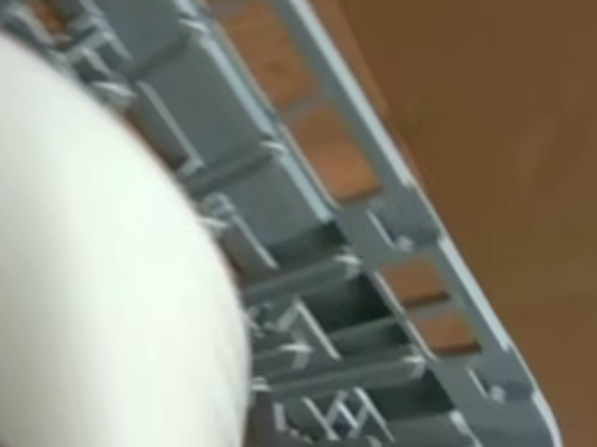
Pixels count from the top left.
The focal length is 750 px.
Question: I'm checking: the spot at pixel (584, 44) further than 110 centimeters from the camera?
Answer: no

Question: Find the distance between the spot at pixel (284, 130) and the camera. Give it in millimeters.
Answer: The z-distance from the camera to the spot at pixel (284, 130) is 319 millimeters.

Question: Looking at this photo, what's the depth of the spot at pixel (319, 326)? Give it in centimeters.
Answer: Relative to the camera, the spot at pixel (319, 326) sits at a depth of 36.3 centimeters.

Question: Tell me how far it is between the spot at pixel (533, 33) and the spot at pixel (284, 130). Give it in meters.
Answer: The spot at pixel (533, 33) and the spot at pixel (284, 130) sit about 0.223 meters from each other.

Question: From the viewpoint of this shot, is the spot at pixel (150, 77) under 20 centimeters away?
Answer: no

